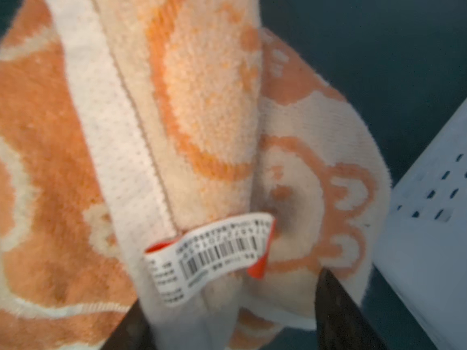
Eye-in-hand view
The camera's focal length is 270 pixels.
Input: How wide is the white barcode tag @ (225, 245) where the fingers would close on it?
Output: 0.6 inches
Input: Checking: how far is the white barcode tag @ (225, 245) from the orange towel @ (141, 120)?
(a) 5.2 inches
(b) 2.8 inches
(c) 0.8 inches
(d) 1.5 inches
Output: (d)
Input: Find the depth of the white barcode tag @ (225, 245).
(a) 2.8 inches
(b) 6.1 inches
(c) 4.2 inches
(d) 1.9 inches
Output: (a)
